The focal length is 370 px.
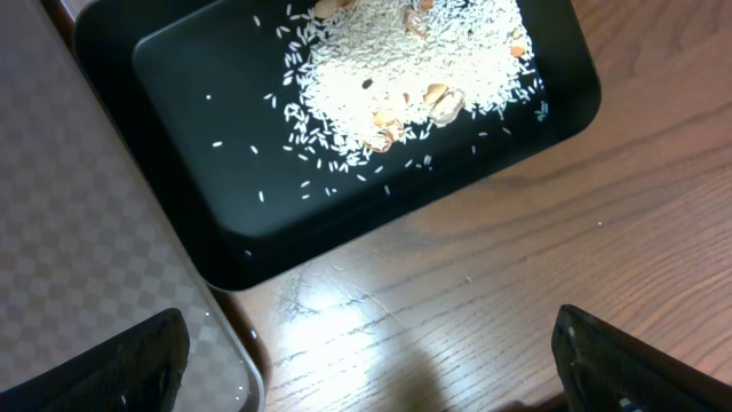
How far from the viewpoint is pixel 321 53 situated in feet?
0.82

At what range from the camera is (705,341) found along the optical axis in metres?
0.30

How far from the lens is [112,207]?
26.1 cm

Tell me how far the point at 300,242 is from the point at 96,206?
146mm

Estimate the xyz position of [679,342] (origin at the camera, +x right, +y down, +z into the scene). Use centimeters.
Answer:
(25.7, 11.2, 29.7)

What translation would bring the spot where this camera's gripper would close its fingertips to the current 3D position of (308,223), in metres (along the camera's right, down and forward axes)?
(-0.039, -0.021, 0.173)

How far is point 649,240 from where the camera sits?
28.3cm

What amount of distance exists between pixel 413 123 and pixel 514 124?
7.2 cm

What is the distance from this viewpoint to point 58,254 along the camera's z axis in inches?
10.44

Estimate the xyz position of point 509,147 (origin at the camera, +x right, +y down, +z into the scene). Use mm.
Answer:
(105, -41, 265)

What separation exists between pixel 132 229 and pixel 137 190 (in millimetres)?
29

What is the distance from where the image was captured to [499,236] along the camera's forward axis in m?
0.28

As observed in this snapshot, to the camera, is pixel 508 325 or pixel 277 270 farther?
pixel 508 325

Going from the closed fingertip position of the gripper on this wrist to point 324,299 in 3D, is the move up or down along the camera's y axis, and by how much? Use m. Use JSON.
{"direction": "down", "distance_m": 0.037}

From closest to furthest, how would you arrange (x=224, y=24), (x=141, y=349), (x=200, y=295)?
(x=141, y=349) → (x=224, y=24) → (x=200, y=295)

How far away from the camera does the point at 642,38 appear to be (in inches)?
10.24

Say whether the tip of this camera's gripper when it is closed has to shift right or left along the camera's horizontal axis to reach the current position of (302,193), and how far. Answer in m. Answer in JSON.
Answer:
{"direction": "left", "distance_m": 0.042}

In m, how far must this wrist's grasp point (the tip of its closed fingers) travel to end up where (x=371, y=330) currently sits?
0.20

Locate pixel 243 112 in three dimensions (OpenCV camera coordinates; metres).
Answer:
(-0.082, -0.063, 0.255)

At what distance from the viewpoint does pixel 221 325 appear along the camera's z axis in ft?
0.91

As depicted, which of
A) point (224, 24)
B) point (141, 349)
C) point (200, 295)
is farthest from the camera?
point (200, 295)

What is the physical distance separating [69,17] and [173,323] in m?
0.26

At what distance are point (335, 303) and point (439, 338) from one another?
0.282 ft

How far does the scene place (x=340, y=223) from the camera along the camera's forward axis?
267 mm

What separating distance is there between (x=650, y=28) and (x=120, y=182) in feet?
1.27

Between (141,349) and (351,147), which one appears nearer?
(141,349)

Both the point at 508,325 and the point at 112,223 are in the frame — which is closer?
the point at 112,223
